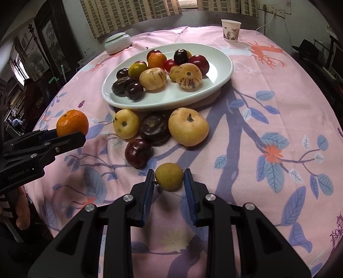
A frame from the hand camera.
### I need the actual distance from the worktop at 268,96 to the small yellow-green fruit at 169,176, not the on-screen one.
[a] 34.4 cm
[b] 7.0 cm
[c] 11.9 cm
[d] 20.2 cm
d

### How much greater is the camera distance to the worktop at 268,96 than to the small yellow-green fruit at 169,176?
[a] 26.4 cm
[b] 12.1 cm
[c] 5.6 cm
[d] 2.6 cm
c

### Point 176,85 or point 188,184, farther from camera?
[a] point 188,184
[b] point 176,85
b

### From this vantage point, how far off is point 160,188?
[a] 13.1 cm
[b] 20.4 cm
a

### Is point 282,124 less than 7 cm out from the lens?
[a] Yes
[b] No
b

